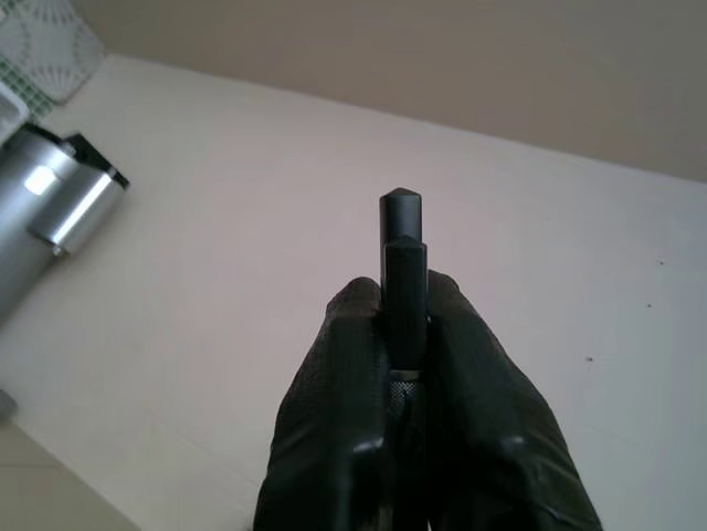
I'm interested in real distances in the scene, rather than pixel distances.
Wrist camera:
As the crow flies, pixel [447, 283] to pixel [165, 93] is 103.0 centimetres.
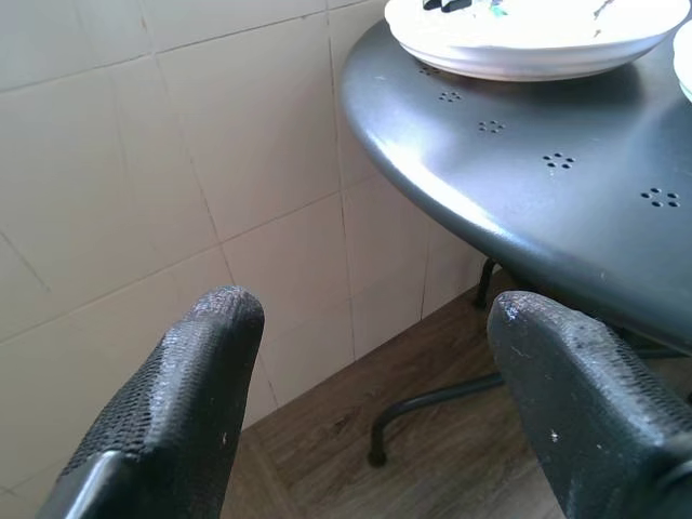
As the crow flies, pixel [133, 322] to pixel [177, 249] is 12.0 centimetres.
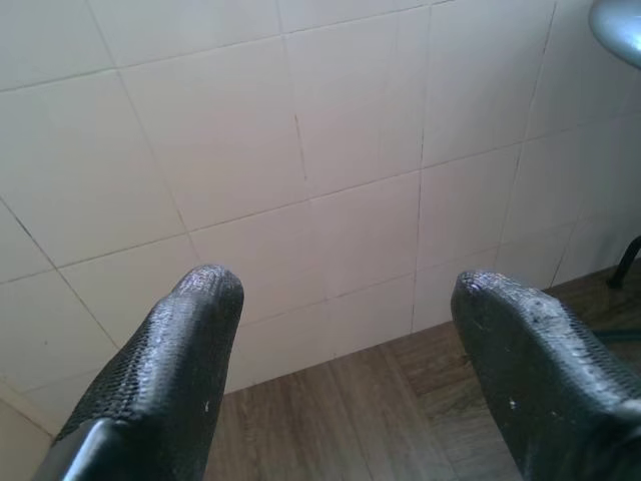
As the crow flies, pixel [418, 427] to pixel [348, 346] is 22.4 centimetres.
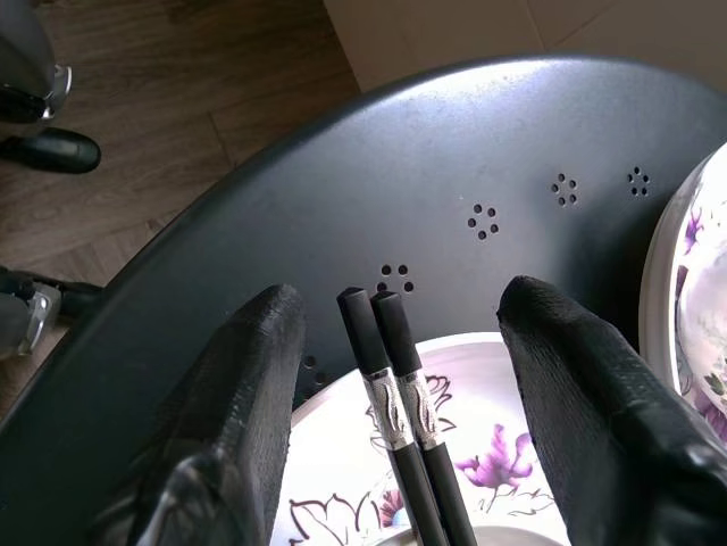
As the crow flies, pixel [399, 282] to pixel [205, 230] is 7.8 centimetres.
